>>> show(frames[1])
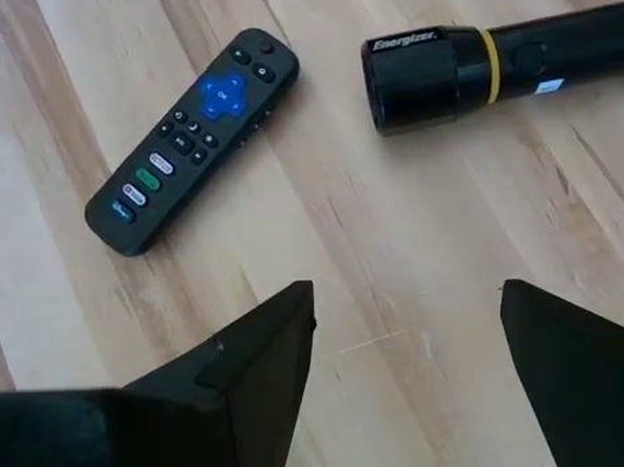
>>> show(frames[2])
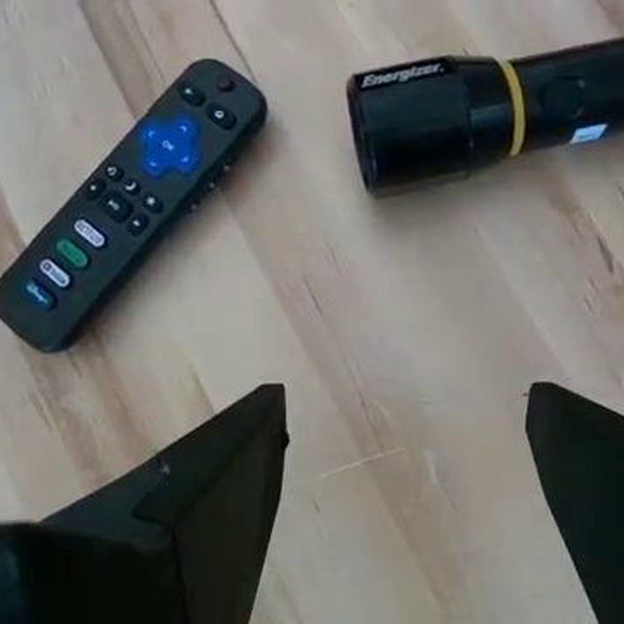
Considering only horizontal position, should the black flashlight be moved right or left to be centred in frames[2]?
Left.
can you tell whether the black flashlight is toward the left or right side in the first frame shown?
Right.
